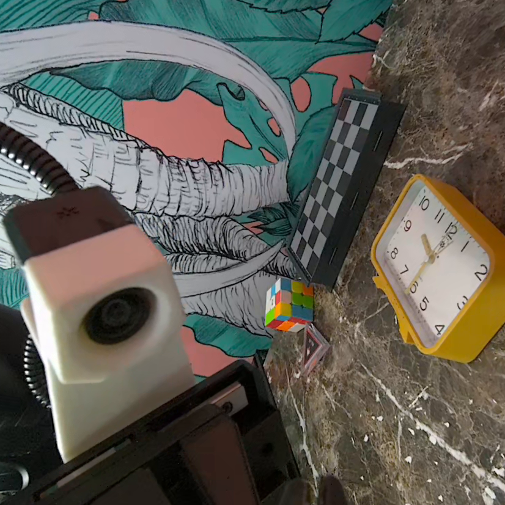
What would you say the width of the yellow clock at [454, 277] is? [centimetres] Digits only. 10.8
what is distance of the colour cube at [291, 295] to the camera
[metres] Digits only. 0.599
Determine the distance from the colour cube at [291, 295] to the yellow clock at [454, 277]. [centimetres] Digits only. 30.3
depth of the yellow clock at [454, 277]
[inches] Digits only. 13.1
